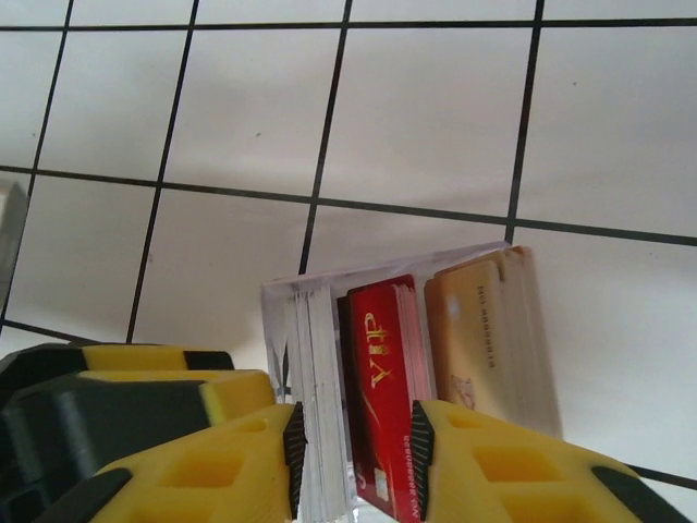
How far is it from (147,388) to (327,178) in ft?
0.477

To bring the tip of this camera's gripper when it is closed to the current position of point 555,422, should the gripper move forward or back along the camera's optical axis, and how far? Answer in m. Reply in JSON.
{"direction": "forward", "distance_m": 0.032}

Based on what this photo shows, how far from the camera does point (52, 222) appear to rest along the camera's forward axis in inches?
10.80

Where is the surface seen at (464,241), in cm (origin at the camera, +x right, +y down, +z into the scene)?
(5.6, -1.2, 20.7)

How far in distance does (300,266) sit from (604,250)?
0.478ft

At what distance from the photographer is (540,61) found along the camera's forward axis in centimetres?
20.8

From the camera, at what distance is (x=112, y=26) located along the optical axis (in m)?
0.280

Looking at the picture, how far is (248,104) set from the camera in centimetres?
24.7

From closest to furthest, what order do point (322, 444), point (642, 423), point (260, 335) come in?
point (322, 444), point (642, 423), point (260, 335)

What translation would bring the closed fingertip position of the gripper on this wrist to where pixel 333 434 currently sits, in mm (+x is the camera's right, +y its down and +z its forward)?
(-7, 28, 66)

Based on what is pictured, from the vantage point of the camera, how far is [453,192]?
0.695 ft

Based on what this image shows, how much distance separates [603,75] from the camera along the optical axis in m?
0.200

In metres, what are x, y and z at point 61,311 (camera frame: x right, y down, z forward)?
(-0.178, 0.028, 0.265)

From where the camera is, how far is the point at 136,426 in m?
0.113

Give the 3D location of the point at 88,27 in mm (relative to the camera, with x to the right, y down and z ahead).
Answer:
(-174, -159, 285)

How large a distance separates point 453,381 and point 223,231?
0.154 metres

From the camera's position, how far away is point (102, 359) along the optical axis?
0.541ft

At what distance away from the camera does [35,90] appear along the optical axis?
29.1cm

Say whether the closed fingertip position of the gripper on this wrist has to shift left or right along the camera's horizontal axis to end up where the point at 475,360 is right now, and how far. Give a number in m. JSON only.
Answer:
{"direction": "right", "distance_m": 0.039}

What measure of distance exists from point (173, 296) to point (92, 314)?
0.191ft

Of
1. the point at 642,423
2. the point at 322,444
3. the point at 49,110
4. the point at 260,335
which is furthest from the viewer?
the point at 49,110

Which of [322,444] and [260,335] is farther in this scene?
[260,335]

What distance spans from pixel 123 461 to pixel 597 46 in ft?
0.804

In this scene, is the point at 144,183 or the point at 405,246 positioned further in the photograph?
the point at 144,183

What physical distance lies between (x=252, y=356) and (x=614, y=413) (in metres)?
0.173

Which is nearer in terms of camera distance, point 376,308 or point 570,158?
point 376,308

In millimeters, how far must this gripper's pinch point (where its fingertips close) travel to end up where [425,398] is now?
59
